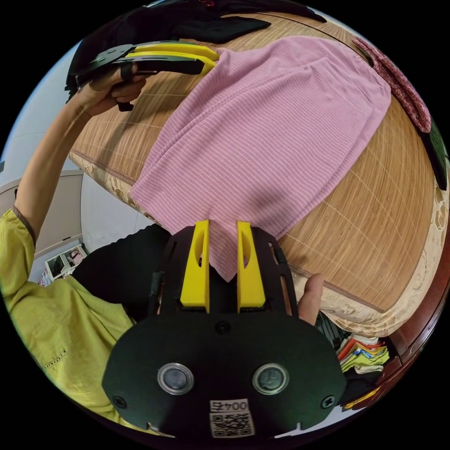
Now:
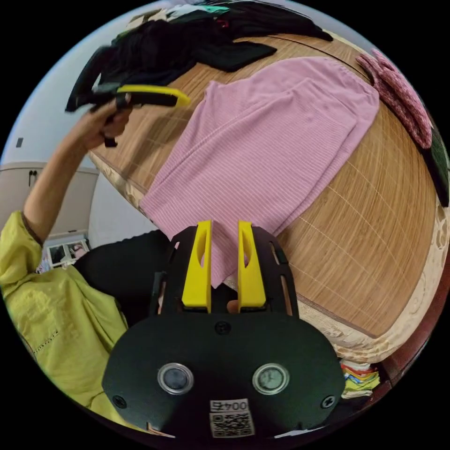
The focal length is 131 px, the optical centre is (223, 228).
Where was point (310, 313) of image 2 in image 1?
[326, 294]
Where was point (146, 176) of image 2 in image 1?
[132, 164]
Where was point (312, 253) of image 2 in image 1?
[329, 234]
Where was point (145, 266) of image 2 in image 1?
[147, 267]
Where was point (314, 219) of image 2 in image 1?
[331, 198]
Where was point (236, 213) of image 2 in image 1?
[248, 195]
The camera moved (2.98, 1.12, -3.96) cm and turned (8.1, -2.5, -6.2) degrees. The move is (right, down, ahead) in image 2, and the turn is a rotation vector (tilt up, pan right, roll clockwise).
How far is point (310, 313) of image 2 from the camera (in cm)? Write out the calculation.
Match in image 1: (326, 294)
Lens distortion: too large to triangulate
Depth ≈ 24.7 cm
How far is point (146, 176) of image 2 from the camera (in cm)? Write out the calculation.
Match in image 1: (132, 164)
Lens distortion: too large to triangulate
Depth ≈ 33.1 cm
